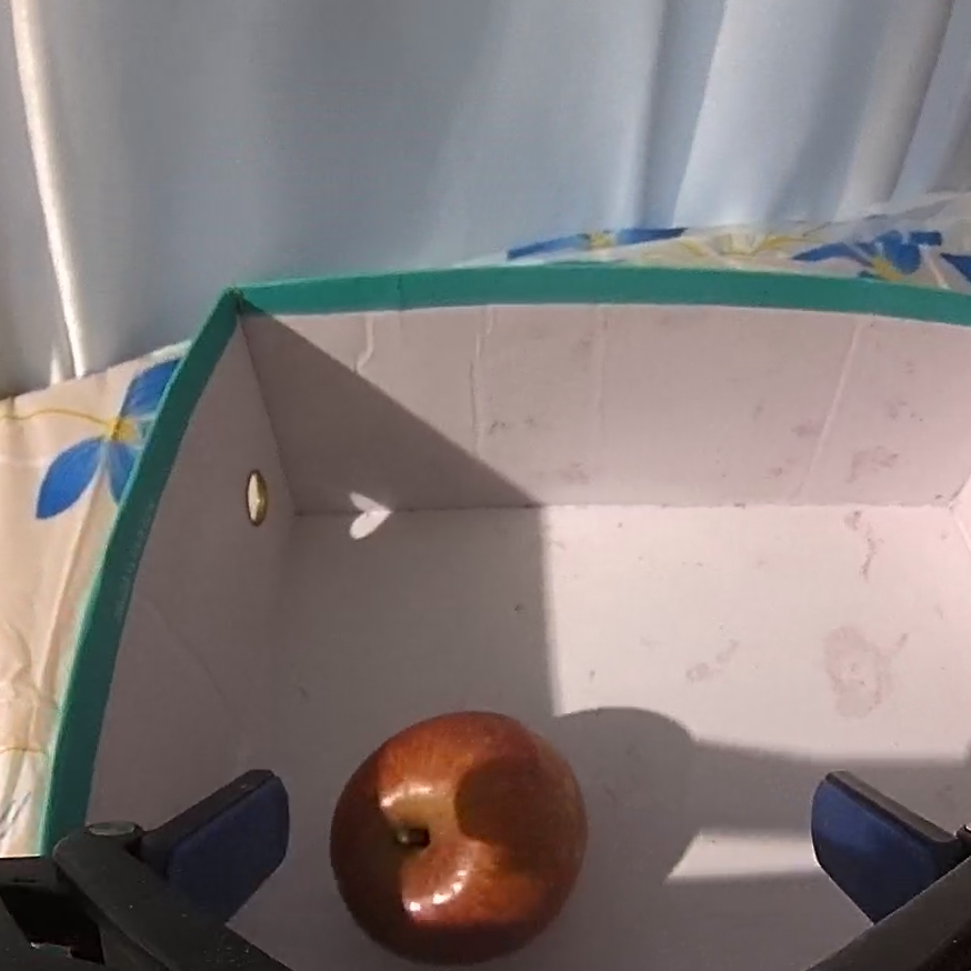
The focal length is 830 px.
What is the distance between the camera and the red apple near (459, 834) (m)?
0.189 meters or so.
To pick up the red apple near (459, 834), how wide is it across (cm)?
It's about 6.5 centimeters across.
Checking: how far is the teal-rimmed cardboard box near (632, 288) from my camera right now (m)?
Its depth is about 0.245 meters.
